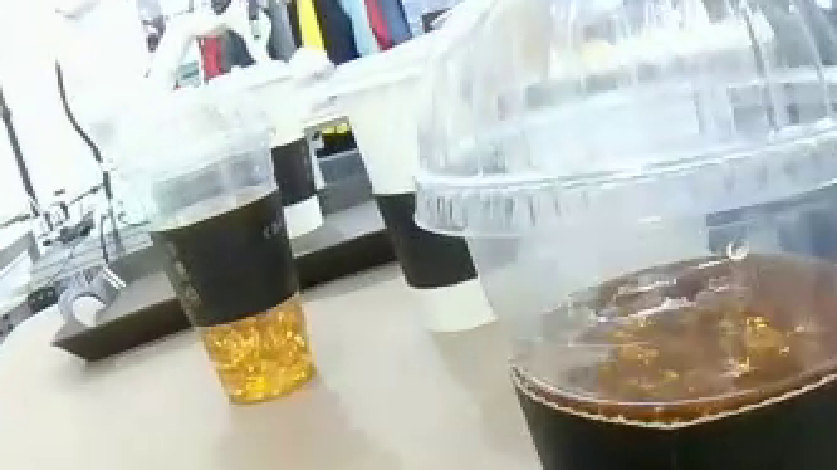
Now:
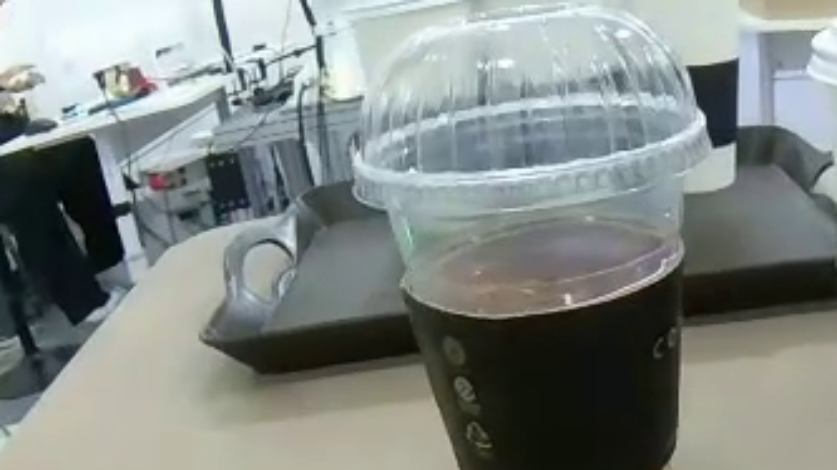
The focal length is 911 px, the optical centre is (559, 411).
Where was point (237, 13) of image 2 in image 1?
[36, 163]
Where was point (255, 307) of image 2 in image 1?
[84, 328]
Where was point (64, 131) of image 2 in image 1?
out of view
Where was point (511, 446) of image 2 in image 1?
[206, 291]
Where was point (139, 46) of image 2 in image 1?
out of view
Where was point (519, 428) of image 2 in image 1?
[207, 280]
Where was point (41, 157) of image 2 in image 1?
out of view
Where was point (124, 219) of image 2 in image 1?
out of view
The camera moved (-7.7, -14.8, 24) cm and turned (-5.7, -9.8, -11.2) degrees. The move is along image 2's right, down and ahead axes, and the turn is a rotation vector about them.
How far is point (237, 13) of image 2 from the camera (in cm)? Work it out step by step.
Match in image 1: (36, 163)
Lens distortion: too large to triangulate
Estimated depth ≈ 228.1 cm
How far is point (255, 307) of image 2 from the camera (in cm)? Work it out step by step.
Match in image 1: (84, 328)
Lens distortion: too large to triangulate
Estimated depth ≈ 50.9 cm
